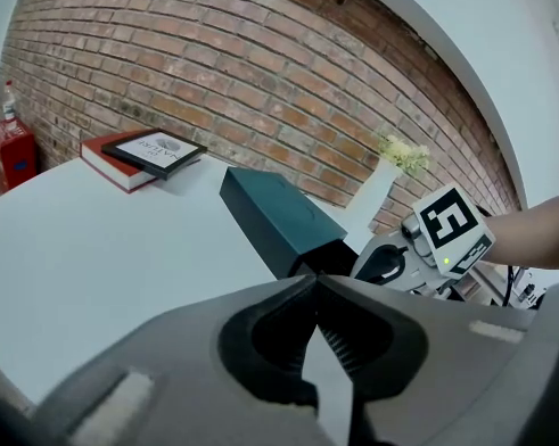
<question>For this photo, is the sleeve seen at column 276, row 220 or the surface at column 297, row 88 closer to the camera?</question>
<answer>the sleeve seen at column 276, row 220</answer>
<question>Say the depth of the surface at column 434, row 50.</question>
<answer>approx. 25.7 cm</answer>
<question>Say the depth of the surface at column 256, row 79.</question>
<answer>approx. 39.2 cm</answer>
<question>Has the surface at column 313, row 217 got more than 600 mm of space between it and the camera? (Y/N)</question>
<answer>N</answer>
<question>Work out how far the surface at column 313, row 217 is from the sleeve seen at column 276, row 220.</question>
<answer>approx. 9.1 cm</answer>
